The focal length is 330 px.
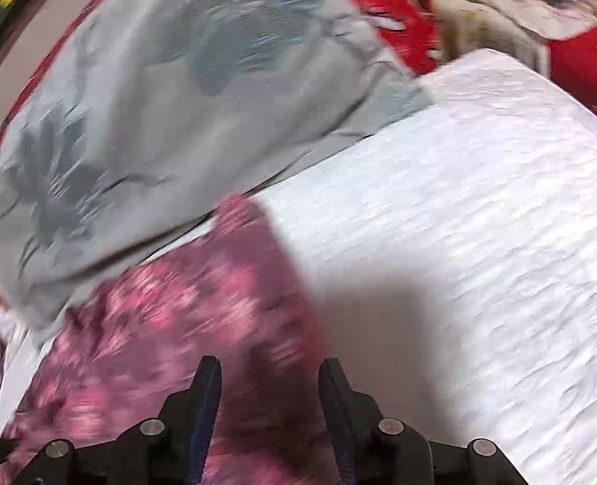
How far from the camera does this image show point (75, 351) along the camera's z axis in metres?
0.28

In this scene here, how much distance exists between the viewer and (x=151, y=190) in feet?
0.94

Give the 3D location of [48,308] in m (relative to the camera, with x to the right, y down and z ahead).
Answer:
(-0.363, 0.088, 0.367)

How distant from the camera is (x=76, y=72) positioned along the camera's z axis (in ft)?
0.79

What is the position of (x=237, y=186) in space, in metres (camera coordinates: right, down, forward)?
(-0.055, -0.052, 0.294)

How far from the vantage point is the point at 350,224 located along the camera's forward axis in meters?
0.23

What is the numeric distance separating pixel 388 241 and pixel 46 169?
34.7 centimetres

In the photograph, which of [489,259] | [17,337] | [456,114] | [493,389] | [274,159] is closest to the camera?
[493,389]

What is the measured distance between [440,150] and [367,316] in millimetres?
139

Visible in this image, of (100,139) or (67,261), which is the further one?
(67,261)

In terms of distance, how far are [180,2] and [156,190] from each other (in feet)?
0.59

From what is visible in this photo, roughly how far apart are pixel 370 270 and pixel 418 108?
0.16 metres

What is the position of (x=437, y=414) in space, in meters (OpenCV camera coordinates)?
(0.067, 0.077, 0.126)

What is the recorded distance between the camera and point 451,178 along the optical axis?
203 mm

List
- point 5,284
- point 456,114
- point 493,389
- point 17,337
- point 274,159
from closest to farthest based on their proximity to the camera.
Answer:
point 493,389 → point 456,114 → point 274,159 → point 5,284 → point 17,337

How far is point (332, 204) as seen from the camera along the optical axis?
247 mm

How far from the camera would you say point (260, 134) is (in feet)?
0.88

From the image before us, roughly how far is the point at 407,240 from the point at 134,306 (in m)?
0.25

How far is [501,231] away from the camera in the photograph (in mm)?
162

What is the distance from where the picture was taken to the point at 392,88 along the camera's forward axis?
0.26m

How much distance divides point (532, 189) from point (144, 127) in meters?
0.30

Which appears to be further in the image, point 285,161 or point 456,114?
point 285,161

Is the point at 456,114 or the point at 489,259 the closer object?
the point at 489,259
